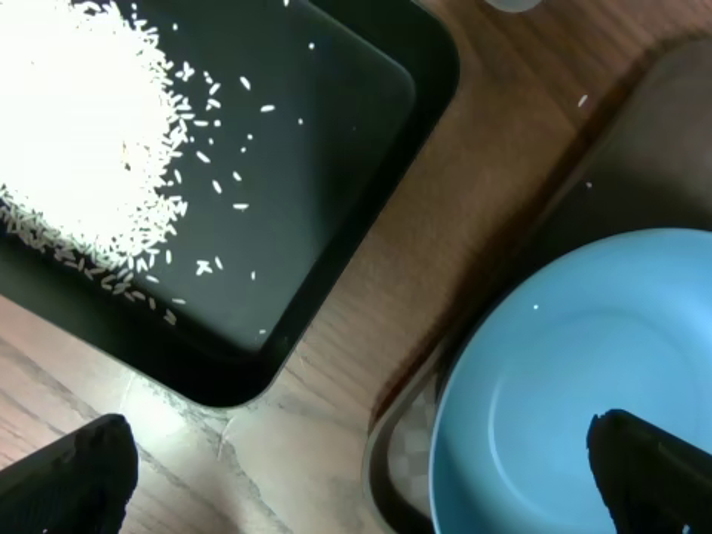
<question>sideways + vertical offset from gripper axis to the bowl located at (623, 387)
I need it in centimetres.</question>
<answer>right 14.0, down 9.6</answer>
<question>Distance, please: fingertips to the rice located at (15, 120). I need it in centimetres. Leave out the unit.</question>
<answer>22.2</answer>
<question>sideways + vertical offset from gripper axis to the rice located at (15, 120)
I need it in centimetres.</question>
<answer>left 15.6, up 3.7</answer>
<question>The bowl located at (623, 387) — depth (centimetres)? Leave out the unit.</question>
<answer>25.4</answer>
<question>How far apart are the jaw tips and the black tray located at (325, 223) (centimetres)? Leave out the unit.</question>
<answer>14.9</answer>
